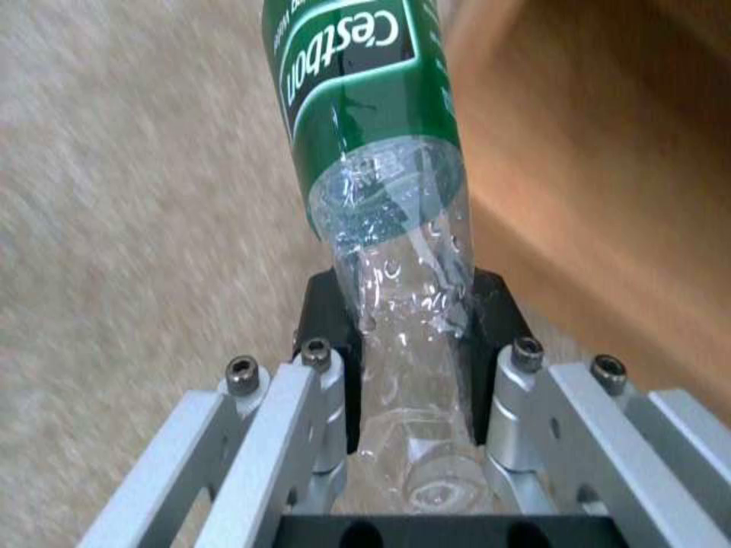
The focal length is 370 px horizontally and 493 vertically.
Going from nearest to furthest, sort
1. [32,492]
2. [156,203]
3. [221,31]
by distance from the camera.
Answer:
[32,492]
[156,203]
[221,31]

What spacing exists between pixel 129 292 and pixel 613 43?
0.36 meters

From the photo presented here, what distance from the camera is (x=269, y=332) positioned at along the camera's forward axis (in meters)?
0.25

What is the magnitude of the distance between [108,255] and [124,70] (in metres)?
0.11

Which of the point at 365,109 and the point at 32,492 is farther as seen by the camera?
the point at 32,492

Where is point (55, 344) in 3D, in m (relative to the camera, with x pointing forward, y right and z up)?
(0.216, -0.181, -0.031)

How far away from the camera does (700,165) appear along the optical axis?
273 mm

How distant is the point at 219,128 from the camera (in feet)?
0.91

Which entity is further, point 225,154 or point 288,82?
point 225,154

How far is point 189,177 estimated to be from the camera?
10.30 inches

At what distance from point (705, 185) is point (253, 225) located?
33.0cm

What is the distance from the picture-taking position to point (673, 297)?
0.866ft

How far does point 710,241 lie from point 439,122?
0.28 metres

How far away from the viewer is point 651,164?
269 mm

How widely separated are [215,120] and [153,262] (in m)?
0.09

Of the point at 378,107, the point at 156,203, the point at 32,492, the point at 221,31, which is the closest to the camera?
the point at 378,107

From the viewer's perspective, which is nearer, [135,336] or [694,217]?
[135,336]

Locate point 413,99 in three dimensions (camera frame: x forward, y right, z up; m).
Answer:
(0.099, 0.013, 0.035)

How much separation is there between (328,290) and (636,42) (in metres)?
0.30

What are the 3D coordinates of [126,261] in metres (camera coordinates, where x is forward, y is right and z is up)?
(0.237, -0.154, 0.006)

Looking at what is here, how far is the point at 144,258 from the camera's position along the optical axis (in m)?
0.24

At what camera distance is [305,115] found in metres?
0.10

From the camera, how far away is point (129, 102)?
0.26 meters
